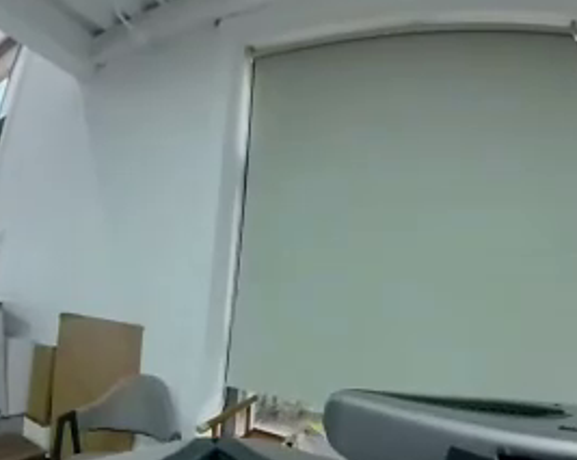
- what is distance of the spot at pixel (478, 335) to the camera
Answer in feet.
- about 3.9 feet
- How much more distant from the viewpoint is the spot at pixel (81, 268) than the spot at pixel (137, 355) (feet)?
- about 0.7 feet
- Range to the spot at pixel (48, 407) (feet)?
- about 4.3 feet
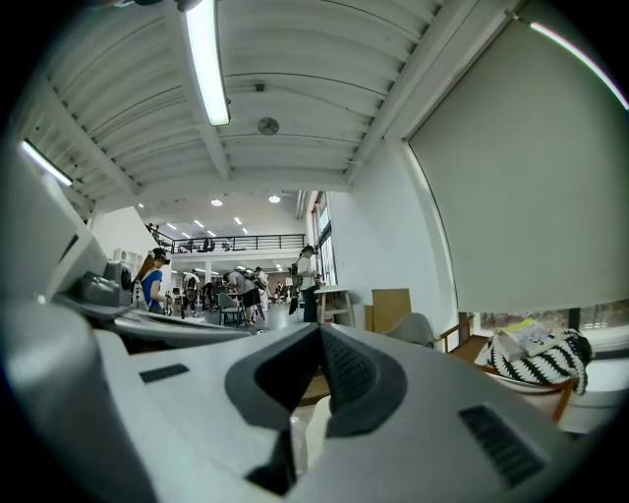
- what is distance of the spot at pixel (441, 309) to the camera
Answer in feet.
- about 2.9 feet
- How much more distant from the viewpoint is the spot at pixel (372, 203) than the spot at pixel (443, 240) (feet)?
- about 2.4 feet
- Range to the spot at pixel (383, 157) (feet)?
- about 4.7 feet
